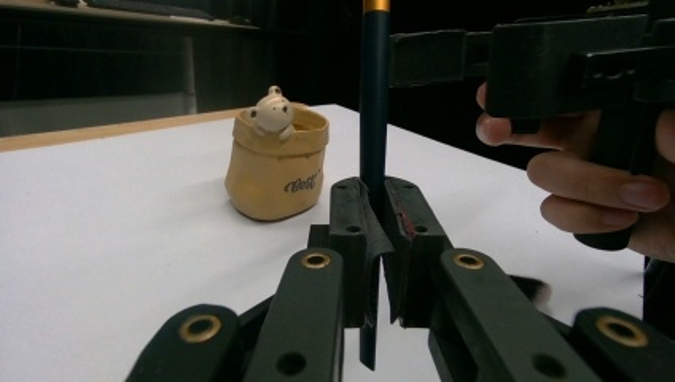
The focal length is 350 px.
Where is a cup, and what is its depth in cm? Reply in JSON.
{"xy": [276, 163], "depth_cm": 26.0}
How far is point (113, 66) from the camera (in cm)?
145.2
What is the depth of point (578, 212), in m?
0.17
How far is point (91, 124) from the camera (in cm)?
145.6
